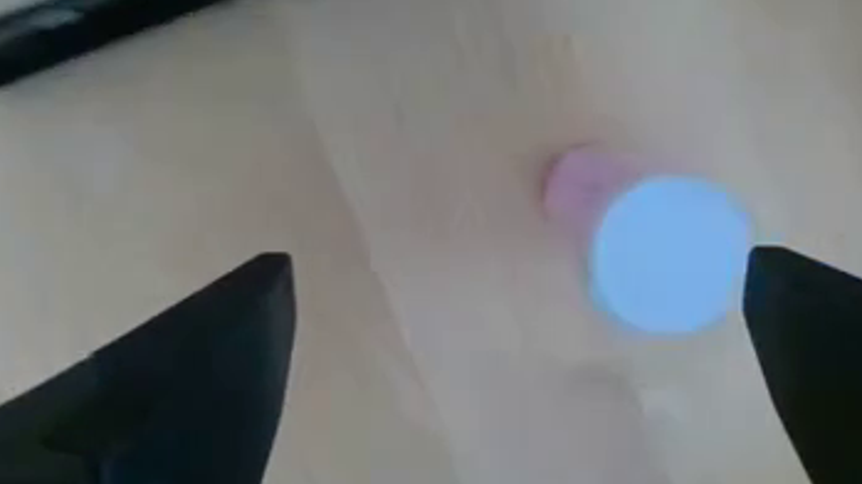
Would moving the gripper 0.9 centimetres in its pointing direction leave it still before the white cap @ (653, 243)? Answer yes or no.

Yes.

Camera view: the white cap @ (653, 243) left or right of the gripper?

Right.

